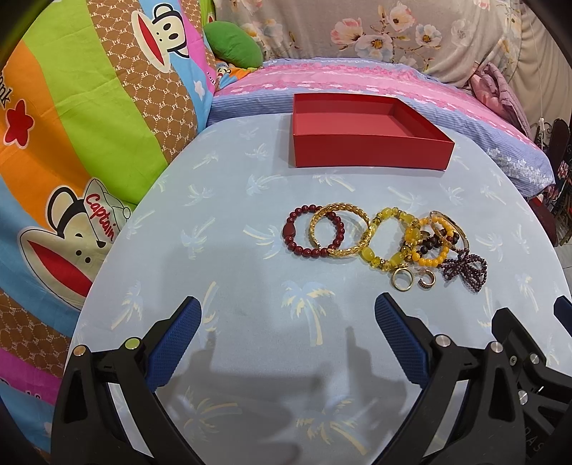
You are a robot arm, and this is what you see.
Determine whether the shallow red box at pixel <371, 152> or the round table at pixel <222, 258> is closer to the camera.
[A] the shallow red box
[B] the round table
B
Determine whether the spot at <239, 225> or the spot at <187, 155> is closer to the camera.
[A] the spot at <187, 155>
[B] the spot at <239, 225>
B
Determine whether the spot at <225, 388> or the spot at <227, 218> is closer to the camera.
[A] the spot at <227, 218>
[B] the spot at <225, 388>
B
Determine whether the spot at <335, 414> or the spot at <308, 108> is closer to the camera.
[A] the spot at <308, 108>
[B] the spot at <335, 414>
B
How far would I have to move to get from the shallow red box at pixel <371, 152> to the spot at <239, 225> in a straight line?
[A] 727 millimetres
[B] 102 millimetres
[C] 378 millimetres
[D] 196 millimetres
D
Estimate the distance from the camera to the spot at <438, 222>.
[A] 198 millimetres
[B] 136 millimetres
A
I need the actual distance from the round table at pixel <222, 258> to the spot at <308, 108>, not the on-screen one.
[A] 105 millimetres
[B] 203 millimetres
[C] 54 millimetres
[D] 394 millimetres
D
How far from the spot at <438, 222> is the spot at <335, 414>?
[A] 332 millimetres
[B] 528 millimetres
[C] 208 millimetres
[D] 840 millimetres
C
